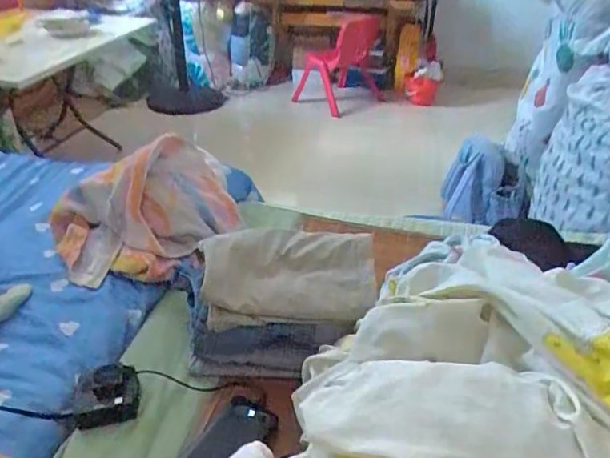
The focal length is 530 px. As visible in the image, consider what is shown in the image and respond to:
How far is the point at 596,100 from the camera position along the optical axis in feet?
5.165

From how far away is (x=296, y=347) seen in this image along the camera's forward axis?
763 millimetres

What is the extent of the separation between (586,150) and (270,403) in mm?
1292

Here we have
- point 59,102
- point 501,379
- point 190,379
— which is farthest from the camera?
point 59,102

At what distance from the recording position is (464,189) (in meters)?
1.950

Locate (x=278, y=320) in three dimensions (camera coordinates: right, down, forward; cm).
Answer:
(-3.6, 12.7, 72.8)

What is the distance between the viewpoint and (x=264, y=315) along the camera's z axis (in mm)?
721

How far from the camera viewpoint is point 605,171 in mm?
1498

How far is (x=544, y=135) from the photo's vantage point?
2.140m

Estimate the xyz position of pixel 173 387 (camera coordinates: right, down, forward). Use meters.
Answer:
(-0.187, 0.225, 0.750)

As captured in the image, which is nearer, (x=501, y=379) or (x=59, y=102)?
(x=501, y=379)

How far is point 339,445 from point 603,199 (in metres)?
1.429

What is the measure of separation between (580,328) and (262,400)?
42.1 centimetres

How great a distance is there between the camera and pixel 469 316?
1.842ft

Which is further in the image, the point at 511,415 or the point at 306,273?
the point at 306,273

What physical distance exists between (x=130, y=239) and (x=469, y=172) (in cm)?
136.6

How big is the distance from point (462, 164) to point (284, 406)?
4.827 feet

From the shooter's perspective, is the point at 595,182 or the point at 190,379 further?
the point at 595,182

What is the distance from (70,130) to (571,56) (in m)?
2.165

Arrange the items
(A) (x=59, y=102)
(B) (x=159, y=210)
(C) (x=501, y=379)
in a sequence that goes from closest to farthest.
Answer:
(C) (x=501, y=379)
(B) (x=159, y=210)
(A) (x=59, y=102)

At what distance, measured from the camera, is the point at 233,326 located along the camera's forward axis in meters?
0.739

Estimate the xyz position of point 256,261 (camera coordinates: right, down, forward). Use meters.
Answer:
(-0.071, 0.048, 0.777)

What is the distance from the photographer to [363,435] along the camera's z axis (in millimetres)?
394
